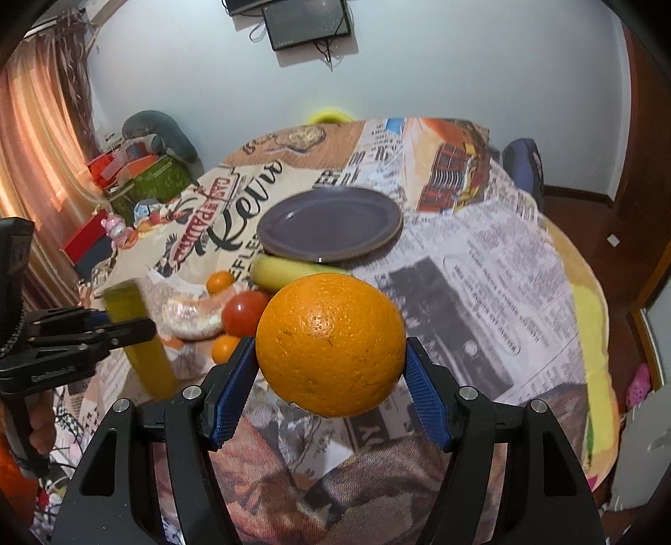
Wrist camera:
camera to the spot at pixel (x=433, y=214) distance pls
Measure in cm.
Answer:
32.3 centimetres
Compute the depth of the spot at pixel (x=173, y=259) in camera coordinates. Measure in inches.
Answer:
14.7 inches
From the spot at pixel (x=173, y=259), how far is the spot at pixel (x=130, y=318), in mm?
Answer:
248 millimetres
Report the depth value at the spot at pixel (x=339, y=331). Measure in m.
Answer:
0.085 metres
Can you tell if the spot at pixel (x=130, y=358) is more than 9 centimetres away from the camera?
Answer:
yes
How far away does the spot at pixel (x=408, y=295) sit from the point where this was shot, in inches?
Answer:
9.7 inches
